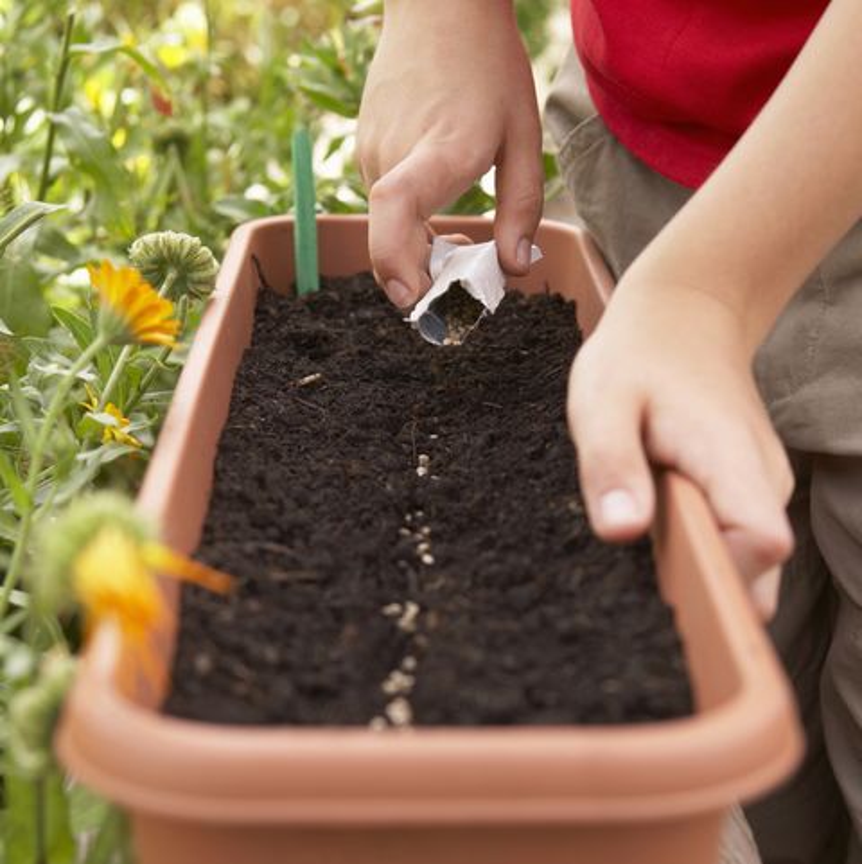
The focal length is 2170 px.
**Question:** Depth estimate for the green plant stake, please. Answer in millimeters.
**Answer:** I'd say 1117 mm.

**Question:** What's the length of the vector from the white paper seed packet at 460,290 to pixel 649,394, in millimeters?
**Answer:** Close to 326 mm.

**Question:** How far does the camera sit from the planter rim, in millimeters?
**Answer:** Roughly 605 mm from the viewpoint.

**Question:** distance from camera to the white paper seed packet, in millimeters?
**Answer:** The camera is 1057 mm from the white paper seed packet.

**Question:** What's the distance to pixel 297,622 from the camera position, in millimeters?
**Answer:** Somewhere near 735 mm.

**Question:** Given 400 mm, is pixel 649,394 nearer the camera than that?
**Answer:** no

**Question:** Pixel 677,239 and pixel 667,202: which is further from the camera?
**Answer:** Probably pixel 667,202.

